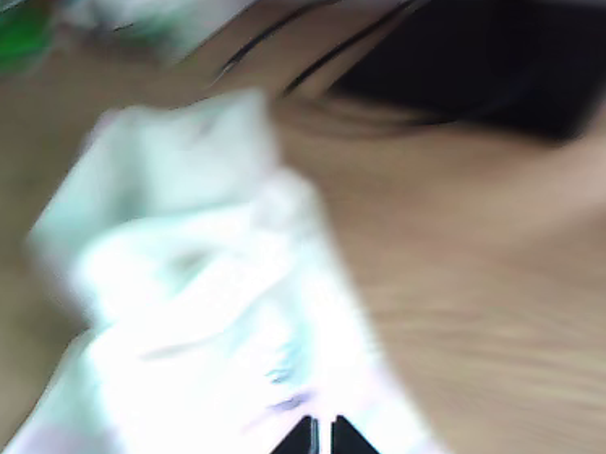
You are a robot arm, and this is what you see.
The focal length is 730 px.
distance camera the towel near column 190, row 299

The distance between the lens and the towel near column 190, row 299 is 38.7 centimeters.

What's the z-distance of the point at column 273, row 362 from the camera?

The estimated depth of the point at column 273, row 362 from the camera is 34.0 centimeters.

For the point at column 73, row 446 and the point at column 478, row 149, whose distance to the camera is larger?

Of the point at column 73, row 446 and the point at column 478, row 149, the camera is farther from the point at column 478, row 149.

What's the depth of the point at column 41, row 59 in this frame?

Measured from the camera, the point at column 41, row 59 is 68.3 centimeters away.

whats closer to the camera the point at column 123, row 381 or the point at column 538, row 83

In the comparison between the point at column 123, row 381 and the point at column 538, row 83, the closer to the camera is the point at column 123, row 381.

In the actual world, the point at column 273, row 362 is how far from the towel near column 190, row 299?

Between the point at column 273, row 362 and the towel near column 190, row 299, the distance is 7.0 centimeters.

